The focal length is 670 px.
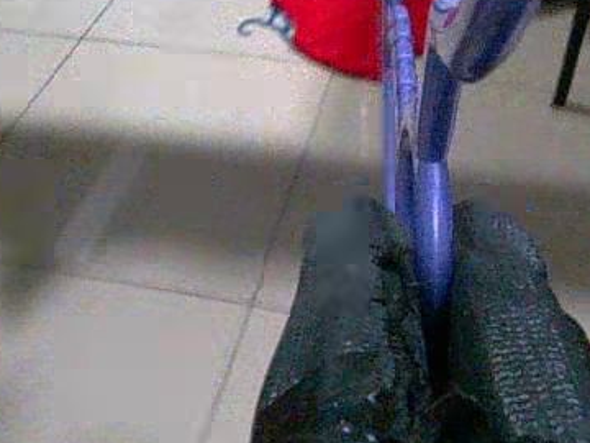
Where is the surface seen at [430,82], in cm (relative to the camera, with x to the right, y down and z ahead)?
(1.4, -1.4, 6.6)

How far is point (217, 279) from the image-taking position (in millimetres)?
1023

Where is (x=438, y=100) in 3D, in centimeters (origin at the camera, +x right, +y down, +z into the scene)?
(1.5, -1.3, 6.8)

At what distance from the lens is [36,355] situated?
98.2 centimetres

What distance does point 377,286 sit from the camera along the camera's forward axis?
0.227ft

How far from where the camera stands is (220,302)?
3.279 feet

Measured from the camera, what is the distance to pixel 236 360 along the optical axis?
3.091ft

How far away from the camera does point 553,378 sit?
59 mm

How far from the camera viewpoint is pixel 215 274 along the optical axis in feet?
3.379

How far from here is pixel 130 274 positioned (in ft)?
3.437

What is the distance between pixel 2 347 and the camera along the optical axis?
0.995m

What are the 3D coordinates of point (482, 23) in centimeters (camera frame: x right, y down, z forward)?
(1.6, -1.7, 5.3)
